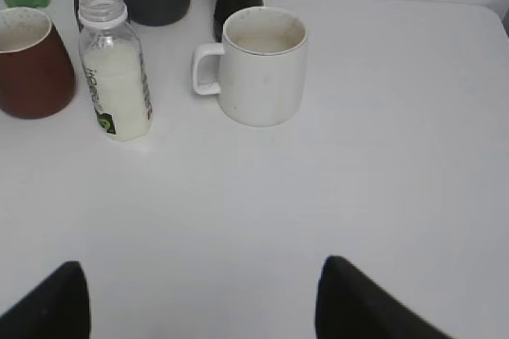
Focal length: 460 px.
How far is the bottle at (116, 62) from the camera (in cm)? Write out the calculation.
Real span ≈ 5.0 cm
Edge pixels: (84, 69), (141, 57)
Apparent span = √((141 − 84)² + (69 − 57)²) = 58 px
Depth = focal length × real span / apparent span = 460 × 5.0 / 58 = 39.7 cm
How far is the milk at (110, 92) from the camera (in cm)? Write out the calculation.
Real span ≈ 5.1 cm
Edge pixels: (92, 98), (146, 83)
Apparent span = √((146 − 92)² + (98 − 83)²) = 56 px
Depth = focal length × real span / apparent span = 460 × 5.1 / 56 = 41.9 cm
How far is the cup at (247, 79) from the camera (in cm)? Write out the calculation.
Real span ≈ 11.4 cm
Edge pixels: (243, 124), (255, 7)
Apparent span = √((255 − 243)² + (124 − 7)²) = 118 px
Depth = focal length × real span / apparent span = 460 × 11.4 / 118 = 44.4 cm
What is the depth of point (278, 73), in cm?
43.1
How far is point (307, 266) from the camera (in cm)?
37.8
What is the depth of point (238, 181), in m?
0.431
